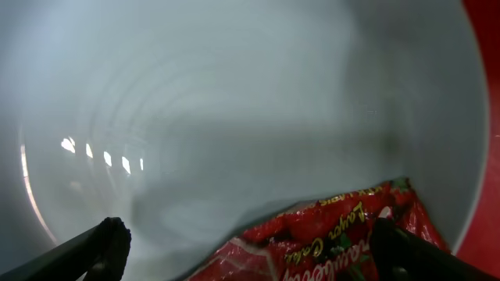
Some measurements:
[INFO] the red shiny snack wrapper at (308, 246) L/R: right
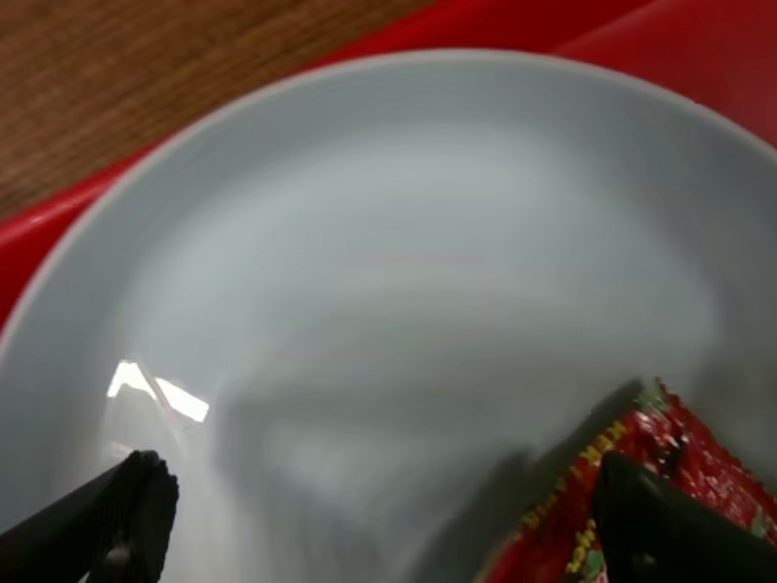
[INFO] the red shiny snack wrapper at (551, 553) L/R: right
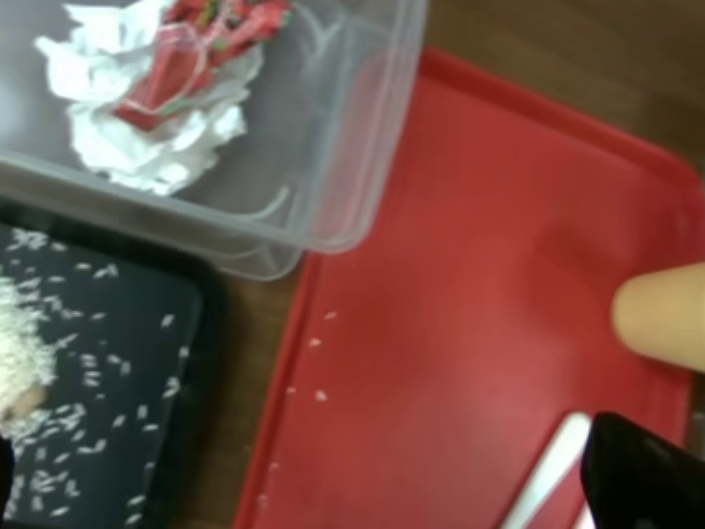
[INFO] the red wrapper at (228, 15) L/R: left
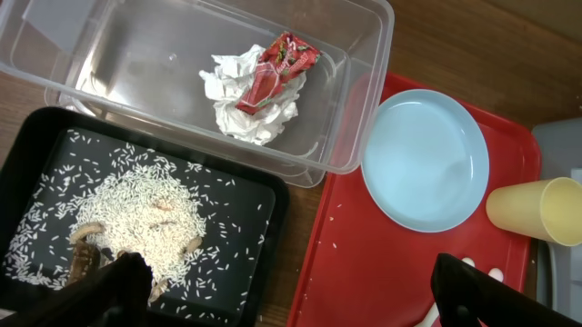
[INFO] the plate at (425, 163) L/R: right
